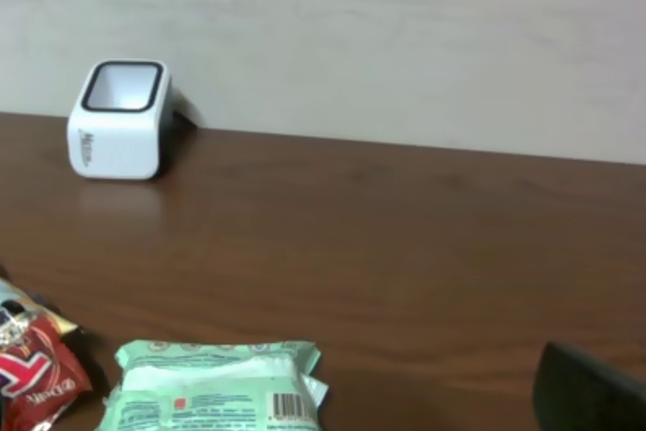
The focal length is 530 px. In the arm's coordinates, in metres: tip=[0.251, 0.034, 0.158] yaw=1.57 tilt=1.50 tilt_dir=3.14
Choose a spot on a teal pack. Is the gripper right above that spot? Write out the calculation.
Teal pack: at (212, 405)
Where the gripper would land: below the image
Offset right in the image ≈ -0.022 m
Offset up in the image ≈ 0.112 m
Image right, in the arm's axes = (cos(yaw), sin(yaw)) = (cos(1.57), sin(1.57)) = (0.001, 1.000)
Image up, in the arm's axes = (-sin(yaw), cos(yaw)) = (-1.000, 0.001)
Move = offset right · image right + offset up · image up = -0.022 · (0.001, 1.000) + 0.112 · (-1.000, 0.001) = (-0.112, -0.022) m
New position = tip + move = (0.251, 0.034) + (-0.112, -0.022) = (0.139, 0.012) m
Length of the move = √((-0.112)² + (-0.022)²) = 0.114 m
Lined up (within 0.02 m)? 0.114 ≥ 0.02, so no
